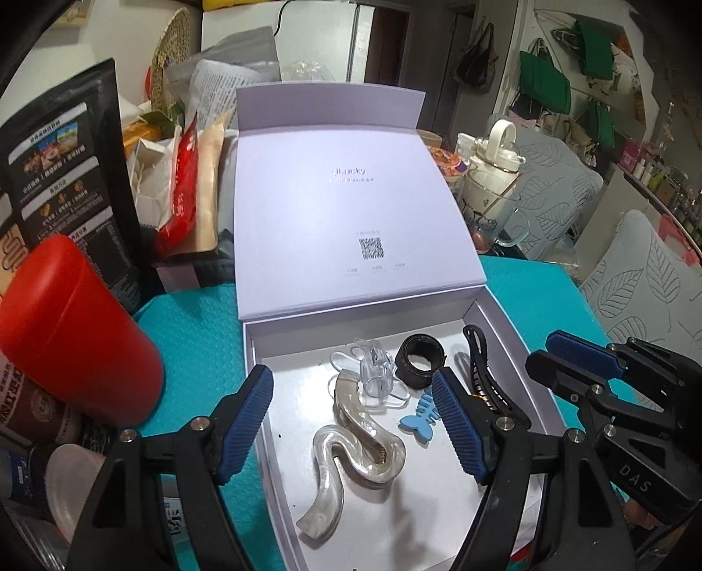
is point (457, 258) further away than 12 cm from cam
Yes.
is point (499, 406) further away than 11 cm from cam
Yes.
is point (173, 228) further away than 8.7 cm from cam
Yes.
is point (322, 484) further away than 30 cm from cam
No.
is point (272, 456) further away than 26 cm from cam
No.
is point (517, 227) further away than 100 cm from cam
No.
